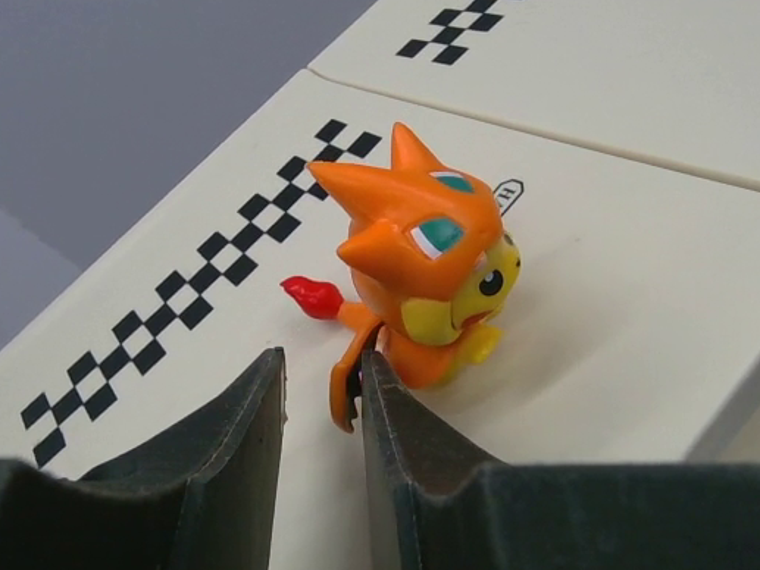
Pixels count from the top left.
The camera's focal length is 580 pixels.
[request] From this vantage point, how far off is the orange toy?
[reply] roughly 122 millimetres
[request] If you want to line up with the orange toy, is it a left or a right move?
[reply] right
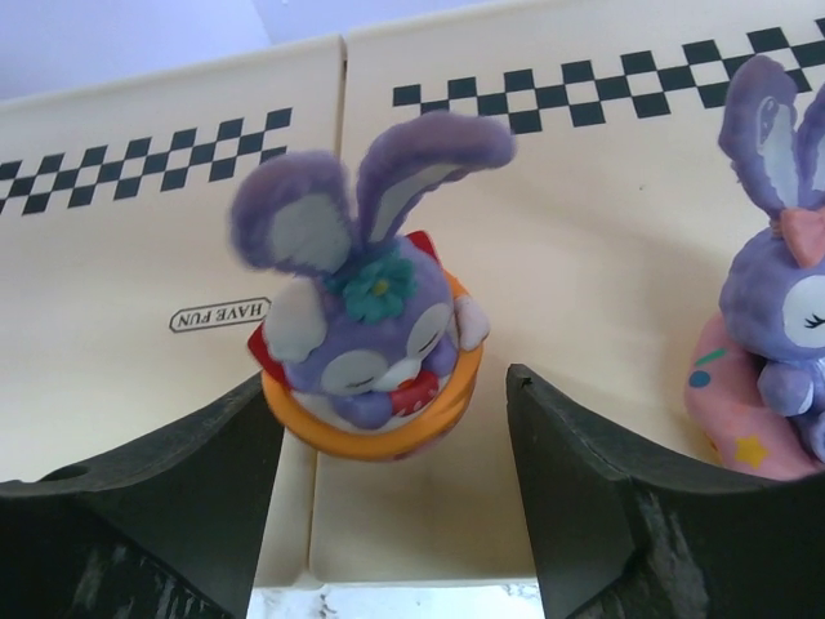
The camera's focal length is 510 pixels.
[request] From this vantage point, how far off is the purple figurine located at 771,302?
[reply] roughly 108 millimetres
[request] If you want to line up with the purple figurine located at 771,302, is it a left or a right move?
[reply] right
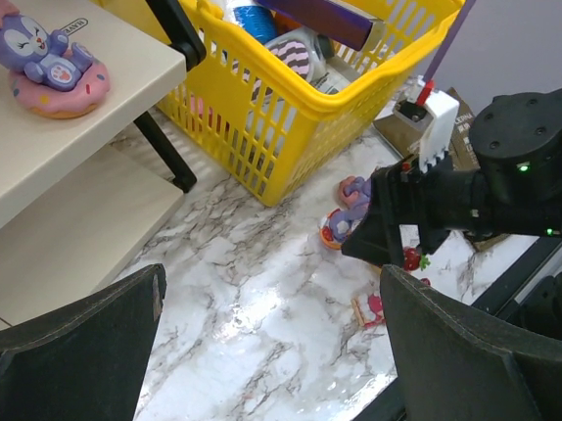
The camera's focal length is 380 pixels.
[request] From this vantage point, how far off is the purple bunny-eared figurine located at 23,47?
[reply] roughly 233 millimetres
[request] If you want to line up with the purple bunny-eared figurine located at 23,47, is it a left or a right move?
[reply] left
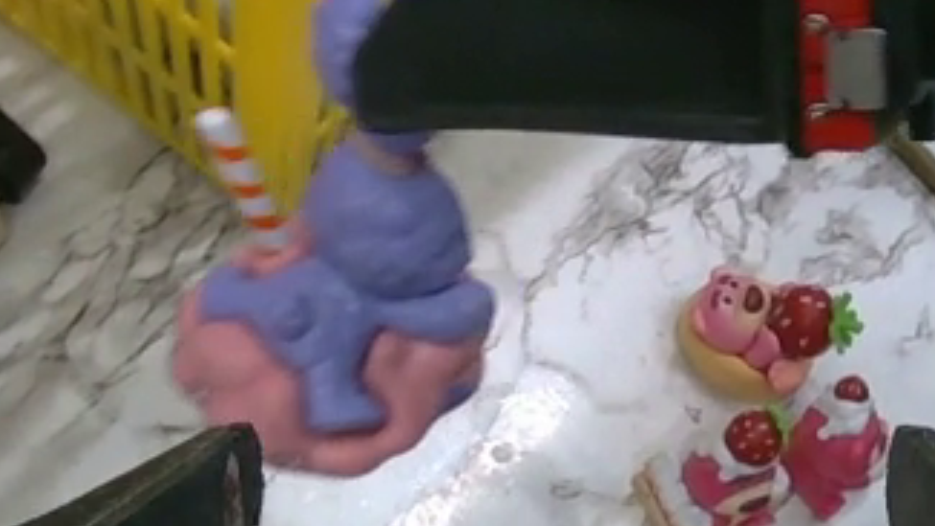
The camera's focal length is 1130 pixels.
[request] From this vantage point, how far off is the purple bunny?
[reply] roughly 208 millimetres
[request] If you want to line up with the purple-pink figurine, is it a left or a right move?
[reply] left
